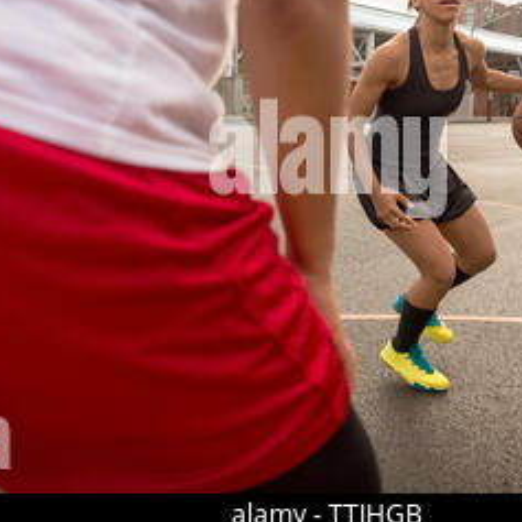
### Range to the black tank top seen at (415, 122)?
97.5 inches

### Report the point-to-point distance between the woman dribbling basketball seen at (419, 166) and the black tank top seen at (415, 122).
5.7 inches

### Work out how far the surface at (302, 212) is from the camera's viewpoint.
35.2 inches

